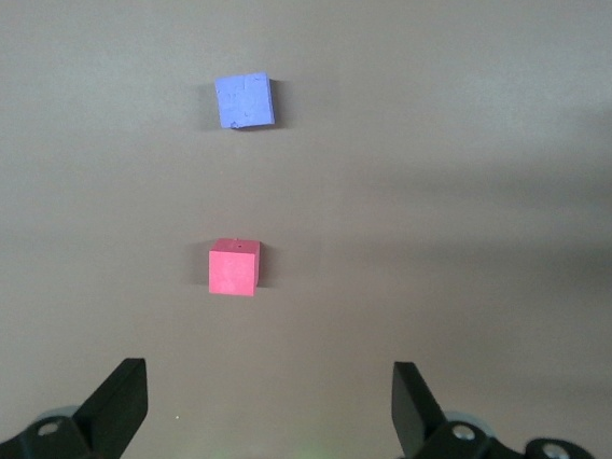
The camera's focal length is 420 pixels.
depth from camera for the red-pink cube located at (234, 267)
around 54.3 centimetres
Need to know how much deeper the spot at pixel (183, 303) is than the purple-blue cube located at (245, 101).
around 12.2 centimetres
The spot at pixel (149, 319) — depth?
around 62.1 centimetres
